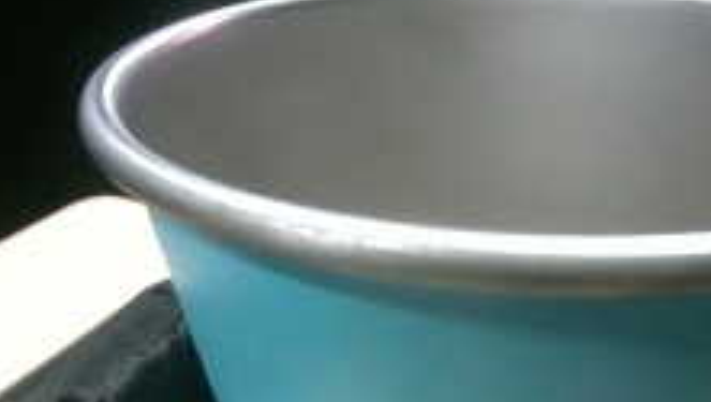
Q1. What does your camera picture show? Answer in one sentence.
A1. It shows a close-up of a light blue container with a rolled, shiny silver rim and a plain grey inside, against a dark background.

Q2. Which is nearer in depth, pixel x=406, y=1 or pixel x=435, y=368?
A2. Pixel x=435, y=368 is nearer.

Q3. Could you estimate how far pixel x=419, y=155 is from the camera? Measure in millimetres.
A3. Roughly 121 millimeters from the viewpoint.

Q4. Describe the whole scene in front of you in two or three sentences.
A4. A light blue cup-like or bucket-like container with a silver rim fills most of the view, cut off at the right and bottom edges. On the left, there is a bright, pale surface and a dark object with a worn-looking edge. The background behind them is almost black.

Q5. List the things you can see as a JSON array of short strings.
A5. ["blue metal-rimmed container", "pale, bright surface", "dark object with a worn-looking edge"]

